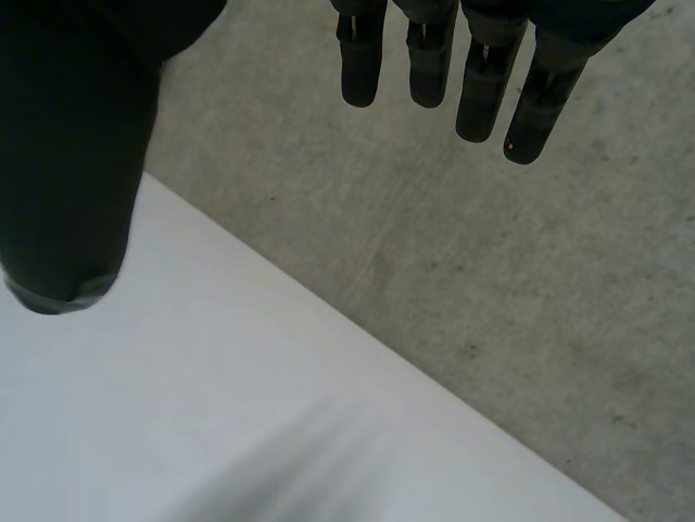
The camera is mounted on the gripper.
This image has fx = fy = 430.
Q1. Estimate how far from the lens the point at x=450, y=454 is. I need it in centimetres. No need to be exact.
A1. 49 centimetres

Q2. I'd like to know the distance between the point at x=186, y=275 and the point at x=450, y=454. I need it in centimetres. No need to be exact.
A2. 39 centimetres

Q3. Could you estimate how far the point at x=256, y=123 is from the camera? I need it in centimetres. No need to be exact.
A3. 78 centimetres

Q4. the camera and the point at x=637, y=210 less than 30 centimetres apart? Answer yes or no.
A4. no

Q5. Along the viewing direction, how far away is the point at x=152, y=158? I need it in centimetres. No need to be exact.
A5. 89 centimetres

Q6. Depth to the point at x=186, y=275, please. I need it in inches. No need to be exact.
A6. 22 inches

